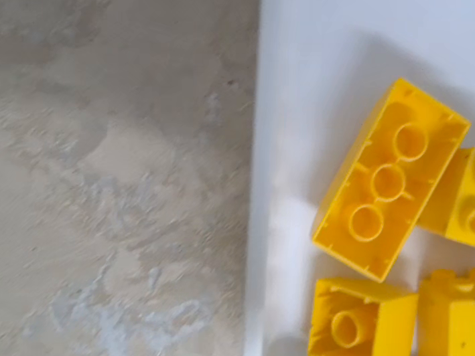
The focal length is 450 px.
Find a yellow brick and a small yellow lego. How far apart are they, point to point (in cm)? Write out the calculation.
Yellow brick: at (467, 213), depth ≈ 16.2 cm
Small yellow lego: at (404, 146), depth ≈ 16.6 cm
Offset across the image ≈ 3.2 cm
Depth offset = 16.6 - 16.2 = 0.4 cm
Straight-line distance = sqrt(offset across the image^2 + depth offset^2) = sqrt(3.2^2 + 0.4^2) = 3.2 cm
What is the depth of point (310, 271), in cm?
19.0
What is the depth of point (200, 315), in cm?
19.3
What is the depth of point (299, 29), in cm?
17.6
